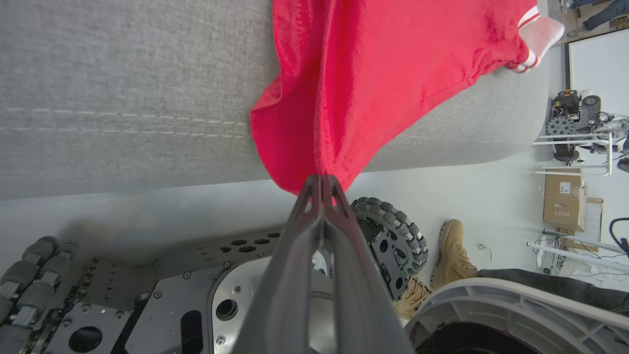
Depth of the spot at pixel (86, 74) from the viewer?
8.3 centimetres
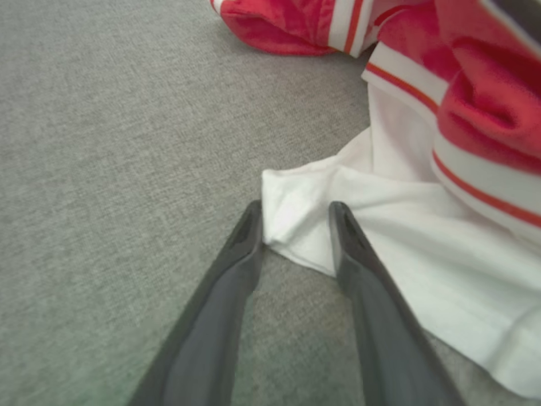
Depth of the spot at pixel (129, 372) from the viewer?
7.7 centimetres
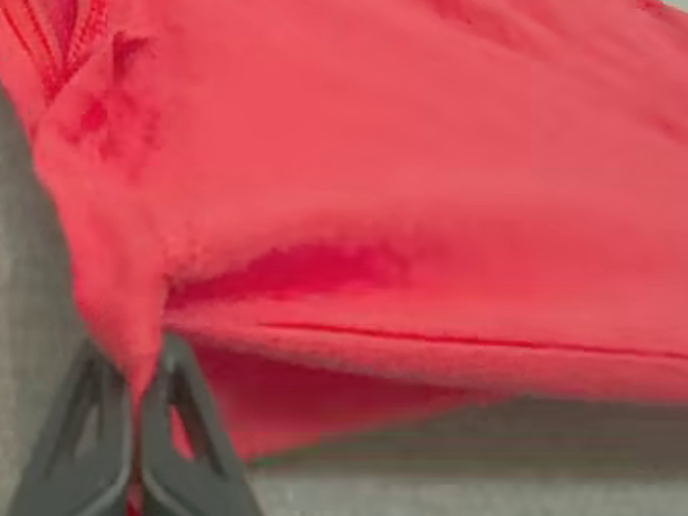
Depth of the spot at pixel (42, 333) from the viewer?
13.1 centimetres
